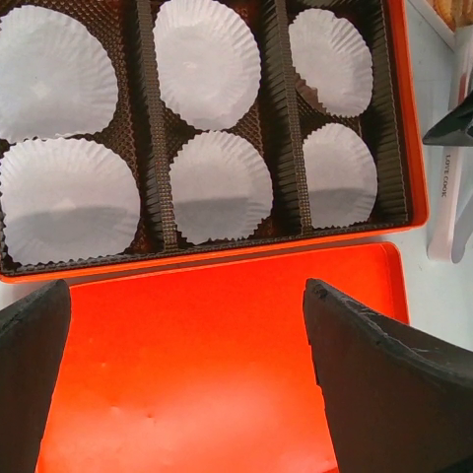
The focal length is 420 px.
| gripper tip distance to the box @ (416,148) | 273mm. |
